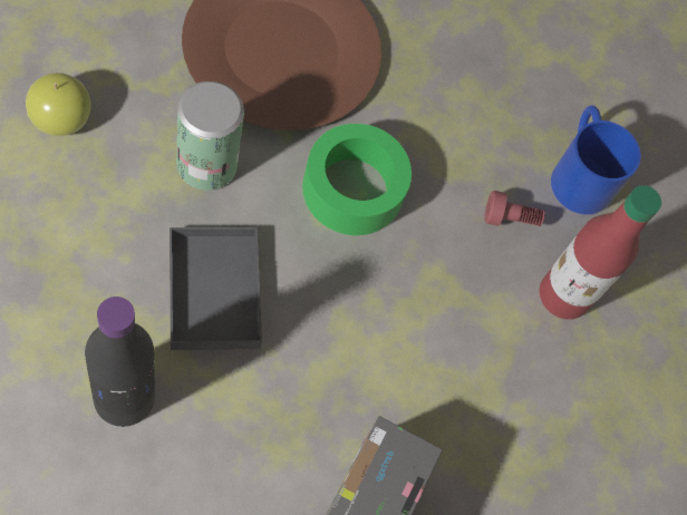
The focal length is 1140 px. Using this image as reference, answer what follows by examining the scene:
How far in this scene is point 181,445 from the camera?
44.07 inches

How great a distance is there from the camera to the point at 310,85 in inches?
51.42

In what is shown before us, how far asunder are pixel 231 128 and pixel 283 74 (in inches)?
7.73

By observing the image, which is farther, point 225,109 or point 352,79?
point 352,79

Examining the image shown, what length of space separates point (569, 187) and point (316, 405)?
37.7cm

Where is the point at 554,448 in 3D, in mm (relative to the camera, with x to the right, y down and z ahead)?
(219, 198, 1174)

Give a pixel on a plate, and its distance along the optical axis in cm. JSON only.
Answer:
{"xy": [284, 49], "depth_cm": 132.1}

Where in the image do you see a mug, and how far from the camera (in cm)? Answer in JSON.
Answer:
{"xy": [599, 155], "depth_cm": 130.7}

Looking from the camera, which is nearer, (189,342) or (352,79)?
(189,342)

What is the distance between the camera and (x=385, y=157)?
1244 mm

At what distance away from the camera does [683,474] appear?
118.3cm

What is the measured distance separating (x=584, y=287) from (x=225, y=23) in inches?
20.25

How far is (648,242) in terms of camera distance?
1292mm

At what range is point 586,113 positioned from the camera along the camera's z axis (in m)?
1.289

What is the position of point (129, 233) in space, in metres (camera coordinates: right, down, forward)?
(-0.225, -0.025, 1.203)

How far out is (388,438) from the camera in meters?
1.057

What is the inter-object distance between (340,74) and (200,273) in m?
0.298

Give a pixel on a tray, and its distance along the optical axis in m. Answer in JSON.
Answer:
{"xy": [214, 289], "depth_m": 1.188}

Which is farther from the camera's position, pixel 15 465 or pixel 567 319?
pixel 567 319

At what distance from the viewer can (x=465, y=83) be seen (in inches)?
52.91
